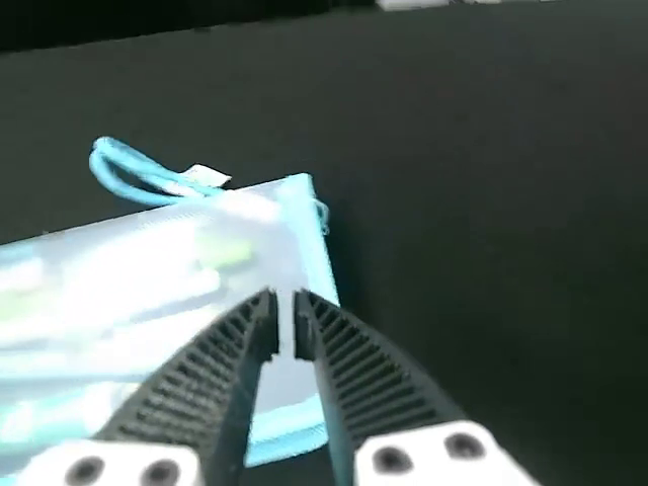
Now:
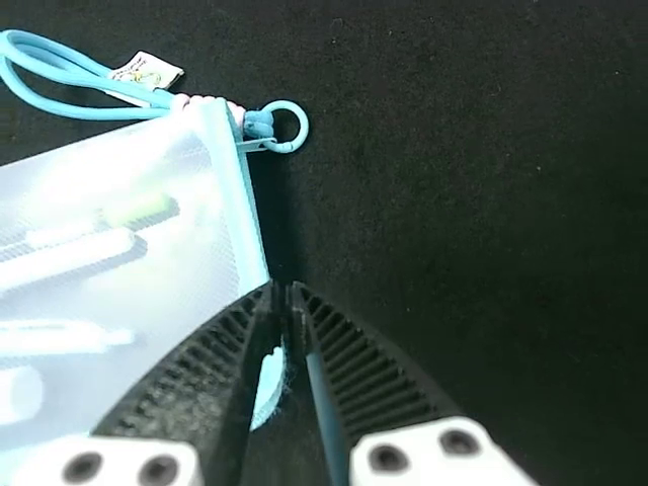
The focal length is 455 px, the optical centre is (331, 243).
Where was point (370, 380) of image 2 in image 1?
on the gripper
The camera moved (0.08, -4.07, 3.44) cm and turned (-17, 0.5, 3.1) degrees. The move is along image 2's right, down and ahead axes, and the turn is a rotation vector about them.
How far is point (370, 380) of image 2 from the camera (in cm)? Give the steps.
Match in image 1: it moves with the camera, so can't triangulate
Depth by eye ≈ 10.1 cm
